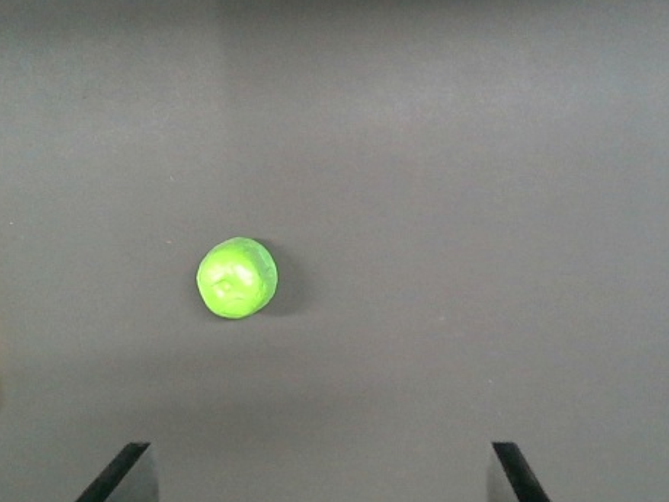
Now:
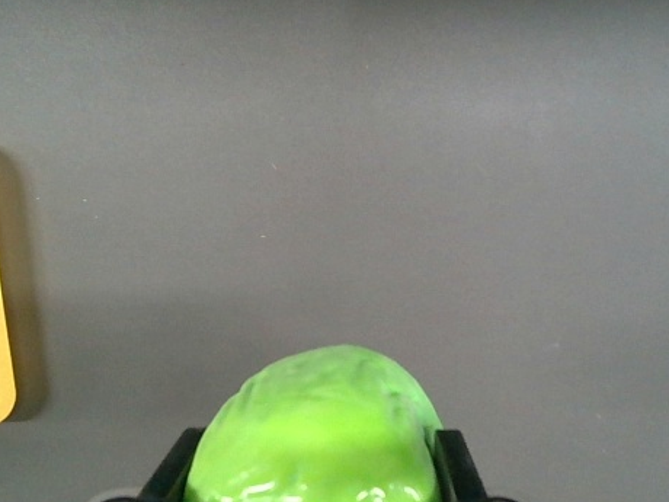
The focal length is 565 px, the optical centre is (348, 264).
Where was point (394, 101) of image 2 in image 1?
[271, 112]
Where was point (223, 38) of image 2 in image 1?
[116, 72]
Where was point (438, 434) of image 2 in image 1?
on the gripper
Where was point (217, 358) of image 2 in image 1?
[139, 355]
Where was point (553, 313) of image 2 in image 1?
[436, 290]
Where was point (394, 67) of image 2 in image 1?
[268, 83]
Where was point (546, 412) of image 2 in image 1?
[442, 382]
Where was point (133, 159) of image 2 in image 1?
[49, 183]
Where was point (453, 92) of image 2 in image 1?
[321, 100]
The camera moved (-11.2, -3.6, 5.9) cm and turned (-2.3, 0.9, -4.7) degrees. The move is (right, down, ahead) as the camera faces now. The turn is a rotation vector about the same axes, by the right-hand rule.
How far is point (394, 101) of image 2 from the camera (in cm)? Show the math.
Match in image 1: (271, 112)
Lens distortion: small
Without the rotation = (271, 112) rotated by (2.3, -0.9, 4.7) degrees = (275, 81)
Shift in x = 275 − 394 = -119 px
Pixels from centre = 275 − 348 = -73 px
Depth = (focal length × move right − pixels from centre × move ahead) ÷ shift = (565 × (-11.2) − (-73) × 5.9) ÷ (-119) = (-6328 − (-430.7)) ÷ (-119) = -5897.3 ÷ (-119) = 49.6 cm
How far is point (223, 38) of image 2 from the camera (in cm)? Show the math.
Match in image 1: (116, 72)
Lens distortion: small
Without the rotation = (116, 72) rotated by (2.3, -0.9, 4.7) degrees = (120, 26)
Shift in x = 120 − 223 = -103 px
Pixels from centre = 120 − 348 = -228 px
Depth = (focal length × move right − pixels from centre × move ahead) ÷ shift = (565 × (-11.2) − (-228) × 5.9) ÷ (-103) = (-6328 − (-1345.2)) ÷ (-103) = -4982.8 ÷ (-103) = 48.4 cm
